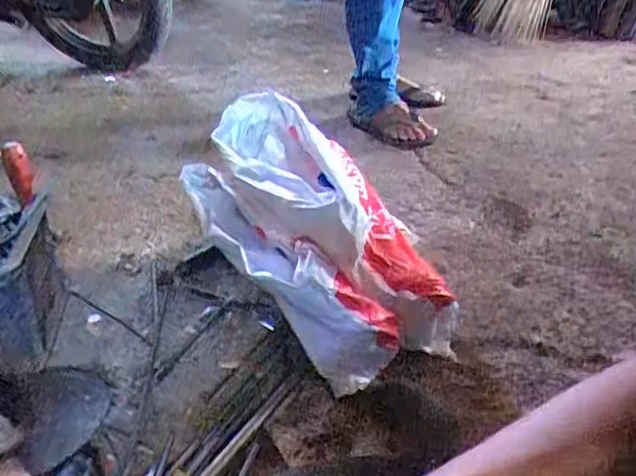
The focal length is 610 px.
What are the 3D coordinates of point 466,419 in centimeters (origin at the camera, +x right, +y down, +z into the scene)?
(17.3, 21.2, 71.2)

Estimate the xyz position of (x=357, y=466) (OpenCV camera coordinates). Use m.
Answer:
(0.042, 0.240, 0.641)

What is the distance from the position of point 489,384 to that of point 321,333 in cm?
22.8

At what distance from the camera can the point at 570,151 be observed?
52.93 inches

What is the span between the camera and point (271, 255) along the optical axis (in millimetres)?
738

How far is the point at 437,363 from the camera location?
2.569ft

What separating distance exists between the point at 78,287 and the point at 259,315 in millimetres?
298

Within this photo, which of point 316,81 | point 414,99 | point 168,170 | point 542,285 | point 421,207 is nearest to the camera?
point 542,285

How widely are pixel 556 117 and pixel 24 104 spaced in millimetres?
1702

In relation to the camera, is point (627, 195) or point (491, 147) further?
point (491, 147)

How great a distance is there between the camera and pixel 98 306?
36.08 inches

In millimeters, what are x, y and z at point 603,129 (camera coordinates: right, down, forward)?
(666, -253, 1422)

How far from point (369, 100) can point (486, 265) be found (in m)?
0.73

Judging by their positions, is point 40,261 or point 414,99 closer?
point 40,261

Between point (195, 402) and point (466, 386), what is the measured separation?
1.094 ft

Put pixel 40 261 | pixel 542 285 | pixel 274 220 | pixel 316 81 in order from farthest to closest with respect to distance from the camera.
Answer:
pixel 316 81
pixel 542 285
pixel 40 261
pixel 274 220

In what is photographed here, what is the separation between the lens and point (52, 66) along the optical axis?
2.08 meters

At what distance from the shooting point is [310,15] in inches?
95.98

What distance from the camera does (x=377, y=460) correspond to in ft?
2.11

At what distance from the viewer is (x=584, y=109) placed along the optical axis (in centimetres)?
150.0

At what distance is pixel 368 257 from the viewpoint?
741 millimetres

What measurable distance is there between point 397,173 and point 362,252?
583 mm

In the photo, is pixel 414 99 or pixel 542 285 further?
pixel 414 99
